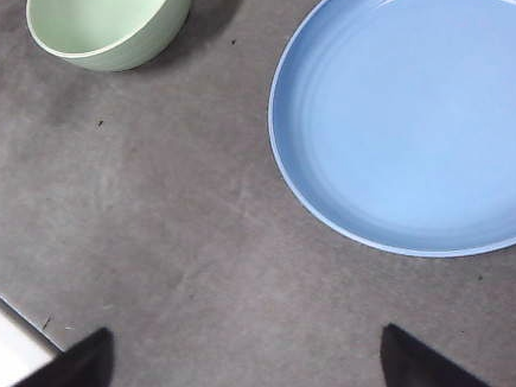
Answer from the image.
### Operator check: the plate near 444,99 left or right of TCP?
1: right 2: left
1

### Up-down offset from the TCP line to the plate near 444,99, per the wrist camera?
up by 0.020 m

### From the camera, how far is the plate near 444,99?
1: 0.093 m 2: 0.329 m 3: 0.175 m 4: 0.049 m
2

